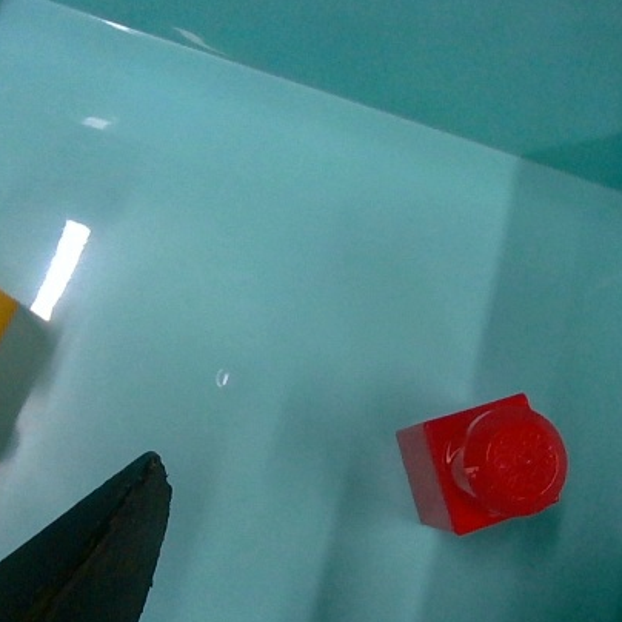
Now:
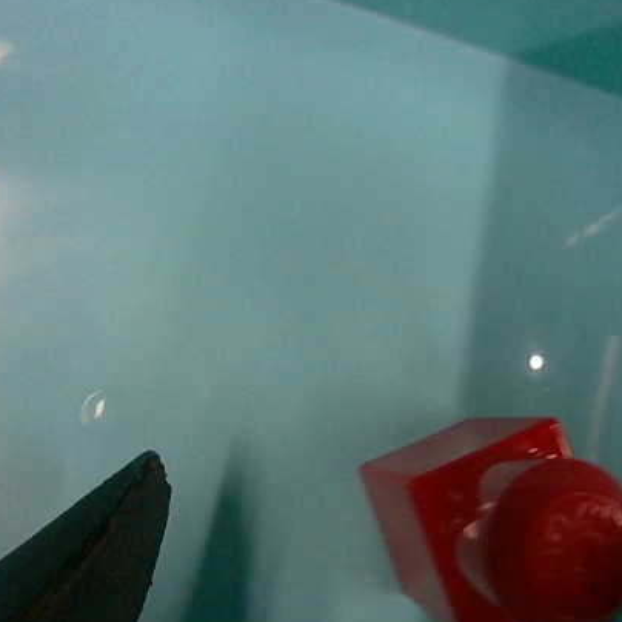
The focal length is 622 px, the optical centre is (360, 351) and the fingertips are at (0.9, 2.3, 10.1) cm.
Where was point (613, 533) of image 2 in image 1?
[543, 447]
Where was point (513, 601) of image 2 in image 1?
[479, 487]
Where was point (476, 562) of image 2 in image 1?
[462, 473]
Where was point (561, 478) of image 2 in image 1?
[513, 417]
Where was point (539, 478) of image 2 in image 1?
[500, 417]
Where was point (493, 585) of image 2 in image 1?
[469, 482]
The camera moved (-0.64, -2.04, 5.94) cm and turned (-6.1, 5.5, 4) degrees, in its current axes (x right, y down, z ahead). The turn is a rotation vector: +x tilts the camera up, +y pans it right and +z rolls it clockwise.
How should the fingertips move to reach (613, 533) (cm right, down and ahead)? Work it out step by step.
Same point in image 1: (543, 447)
Lens distortion: small
With the camera's turn undone = (543, 447) rotated by (6.1, -5.5, -4) degrees = (482, 368)
Parallax in y = 368 − 533 = -165 px
Pixels from centre = 368 − 351 = 17 px
Depth = (focal length × move down − pixels from centre × move ahead) / parallax = (622 × (-2.04) − 17 × 5.94) / (-165) = (-1268.88 − 100.98) / (-165) = -1369.86 / (-165) = 8.3 cm
Right of the camera = (x − centre x) × depth / focal length = (613 − 360) × 8.3 / 622 = 3.4 cm
Down from the camera = (y − centre y) × depth / focal length = (533 − 351) × 8.3 / 622 = 2.4 cm
Offset = (right, down, depth) − fingertips = (3.4, 2.4, 8.3) − (0.9, 2.3, 10.1) = (2.5, 0.1, -1.8) cm
If I closed now, would that point be between the fingertips? maybe
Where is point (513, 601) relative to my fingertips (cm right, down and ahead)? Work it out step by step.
Same point in image 1: (479, 487)
Lens distortion: small
With the camera's turn undone = (479, 487) rotated by (6.1, -5.5, -4) degrees = (423, 411)
Parallax in y = 411 − 601 = -190 px
Pixels from centre = 411 − 351 = 60 px
Depth = (focal length × move down − pixels from centre × move ahead) / parallax = (622 × (-2.04) − 60 × 5.94) / (-190) = (-1268.88 − 356.4) / (-190) = -1625.28 / (-190) = 8.6 cm
Right of the camera = (x − centre x) × depth / focal length = (513 − 360) × 8.6 / 622 = 2.1 cm
Down from the camera = (y − centre y) × depth / focal length = (601 − 351) × 8.6 / 622 = 3.5 cm
Offset = (right, down, depth) − fingertips = (2.1, 3.5, 8.6) − (0.9, 2.3, 10.1) = (1.2, 1.2, -1.5) cm
If I closed now, would that point be between the fingertips? yes
